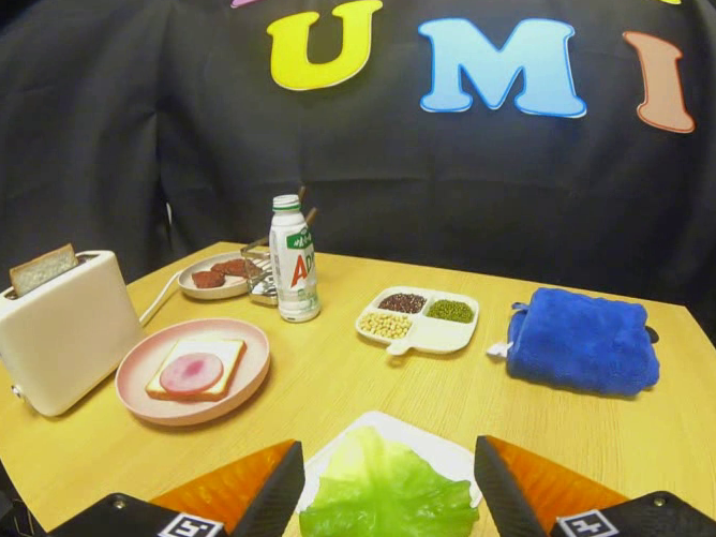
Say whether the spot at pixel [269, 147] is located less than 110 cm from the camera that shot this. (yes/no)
Yes

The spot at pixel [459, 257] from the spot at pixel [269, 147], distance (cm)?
They're about 49.3 cm apart.

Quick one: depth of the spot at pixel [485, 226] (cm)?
60.6 cm from the camera.

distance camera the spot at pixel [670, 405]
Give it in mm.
About 223 mm.

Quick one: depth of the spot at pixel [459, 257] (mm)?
It's 650 mm away.

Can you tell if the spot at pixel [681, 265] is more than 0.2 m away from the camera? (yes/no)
Yes

